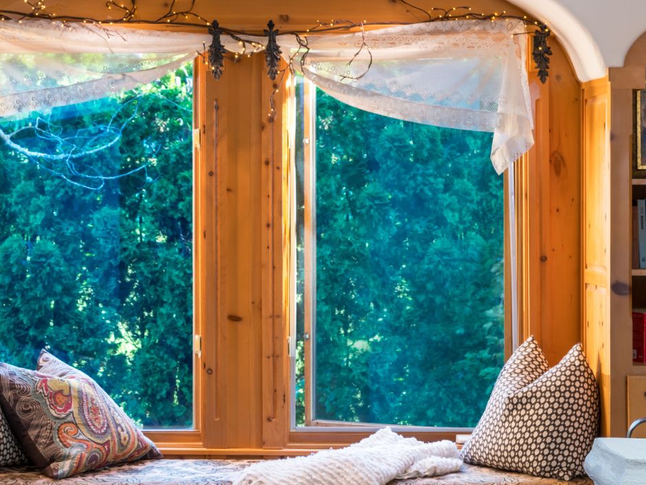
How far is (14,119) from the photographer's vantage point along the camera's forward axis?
12.6 feet

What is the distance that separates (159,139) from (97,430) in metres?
1.11

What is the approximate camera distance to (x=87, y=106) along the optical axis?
3.86m

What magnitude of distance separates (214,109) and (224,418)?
3.72ft

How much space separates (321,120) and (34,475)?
162 cm

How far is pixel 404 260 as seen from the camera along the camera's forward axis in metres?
3.98

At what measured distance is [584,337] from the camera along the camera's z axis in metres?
3.94

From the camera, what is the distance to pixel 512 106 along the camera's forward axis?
12.2 feet

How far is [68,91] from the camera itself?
363 centimetres

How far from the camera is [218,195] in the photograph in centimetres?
386

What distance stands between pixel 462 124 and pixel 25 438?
5.99 ft

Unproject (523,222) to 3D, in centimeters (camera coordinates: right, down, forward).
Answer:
(74, -8, 395)

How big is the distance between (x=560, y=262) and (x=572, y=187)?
279 millimetres

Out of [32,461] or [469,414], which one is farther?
[469,414]

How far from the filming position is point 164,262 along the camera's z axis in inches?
154

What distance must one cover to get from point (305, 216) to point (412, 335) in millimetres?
598

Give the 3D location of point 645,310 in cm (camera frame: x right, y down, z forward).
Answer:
(115, 24, 387)

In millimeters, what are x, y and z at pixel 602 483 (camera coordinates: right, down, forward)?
(358, 310, 1386)

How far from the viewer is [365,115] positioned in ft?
12.9
